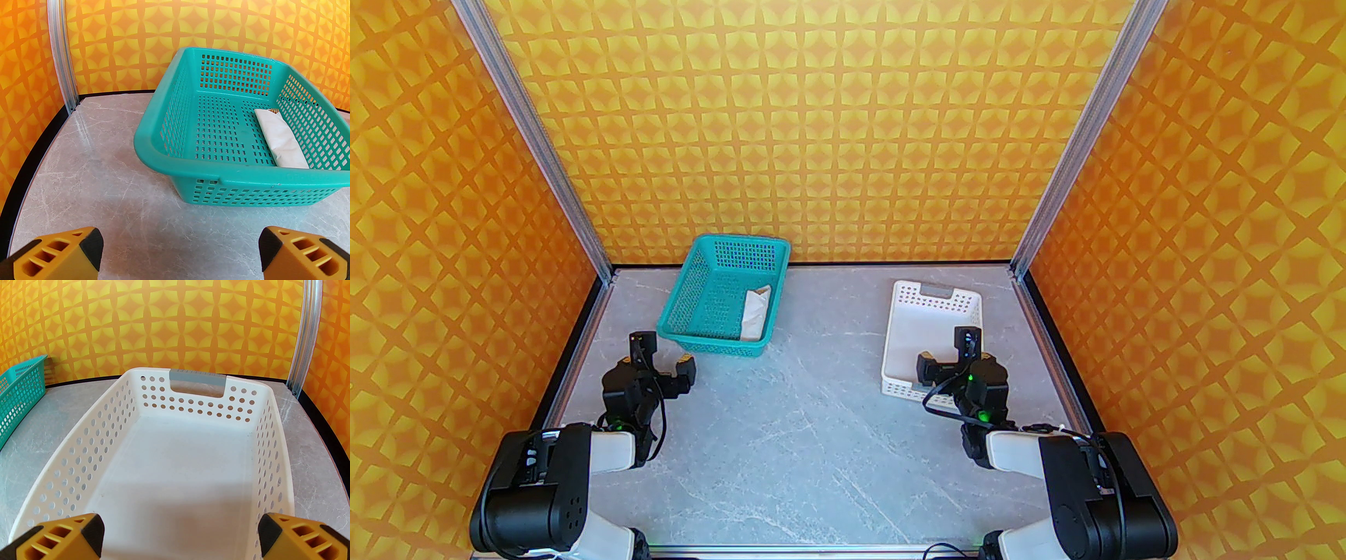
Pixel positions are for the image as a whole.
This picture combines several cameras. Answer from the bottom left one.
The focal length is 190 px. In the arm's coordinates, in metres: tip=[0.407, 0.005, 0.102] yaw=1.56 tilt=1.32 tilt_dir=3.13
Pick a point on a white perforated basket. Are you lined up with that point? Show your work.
White perforated basket: pixel (95, 444)
Where the gripper would land if lowered vertically: (178, 551)
Gap right in the picture: about -0.097 m
Gap up in the picture: about 0.106 m
Picture right, in the arm's axes = (cos(yaw), sin(yaw)) = (cos(1.56), sin(1.56)) = (0.011, 1.000)
Picture up, in the arm's axes = (-sin(yaw), cos(yaw)) = (-1.000, 0.011)
Move = gap right * picture right + gap up * picture up = -0.097 * (0.011, 1.000) + 0.106 * (-1.000, 0.011) = (-0.107, -0.096) m
New position = tip + move = (0.407, 0.005) + (-0.107, -0.096) = (0.300, -0.091) m
Distance to move = sqrt((-0.107)^2 + (-0.096)^2) = 0.144 m
Lined up (within 0.02 m)? 0.144 >= 0.02, so no
